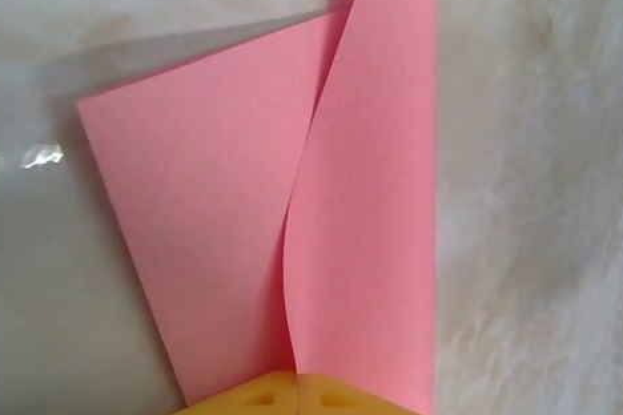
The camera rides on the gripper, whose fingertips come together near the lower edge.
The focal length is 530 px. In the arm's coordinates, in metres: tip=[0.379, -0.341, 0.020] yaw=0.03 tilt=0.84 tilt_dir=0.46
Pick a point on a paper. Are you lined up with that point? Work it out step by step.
Paper: pixel (200, 146)
Where the gripper would land if it went straight down: (285, 392)
Error right in the image ≈ -0.019 m
Error up in the image ≈ 0.045 m
Image right, in the arm's axes = (cos(yaw), sin(yaw)) = (cos(0.03), sin(0.03)) = (1.000, 0.030)
Image up, in the arm's axes = (-sin(yaw), cos(yaw)) = (-0.030, 1.000)
Move = error right × image right + error up × image up = -0.019 × (1.000, 0.030) + 0.045 × (-0.030, 1.000) = (-0.020, 0.044) m
Goal = tip + move = (0.379, -0.341) + (-0.020, 0.044) = (0.359, -0.297) m
Length of the move = √((-0.020)² + 0.044²) = 0.048 m
Lined up (within 0.02 m)? 0.048 ≥ 0.02, so no
